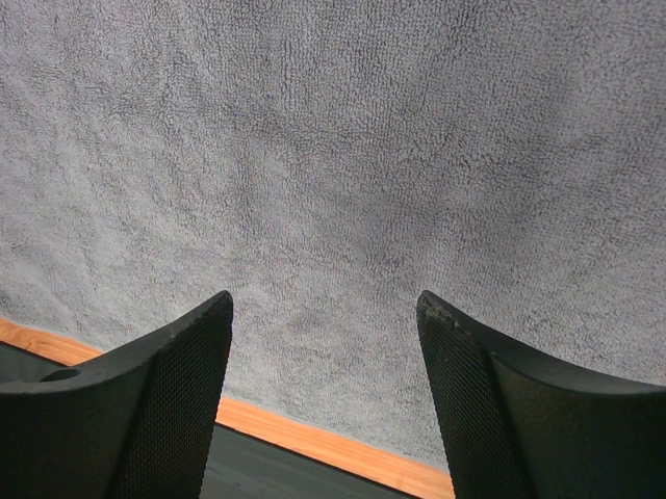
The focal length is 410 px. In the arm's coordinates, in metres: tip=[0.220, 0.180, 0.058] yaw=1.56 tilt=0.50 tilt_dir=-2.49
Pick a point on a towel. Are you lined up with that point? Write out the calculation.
Towel: pixel (323, 160)
Going straight down, the gripper lands at: (355, 251)
Offset right in the picture ≈ -0.014 m
Offset up in the picture ≈ 0.041 m
Picture right, in the arm's axes = (cos(yaw), sin(yaw)) = (cos(1.56), sin(1.56)) = (0.011, 1.000)
Picture up, in the arm's axes = (-sin(yaw), cos(yaw)) = (-1.000, 0.011)
Move = offset right · picture right + offset up · picture up = -0.014 · (0.011, 1.000) + 0.041 · (-1.000, 0.011) = (-0.041, -0.014) m
Goal = tip + move = (0.220, 0.180) + (-0.041, -0.014) = (0.179, 0.166) m
Length of the move = √((-0.041)² + (-0.014)²) = 0.043 m
Lined up (within 0.02 m)? 0.043 ≥ 0.02, so no
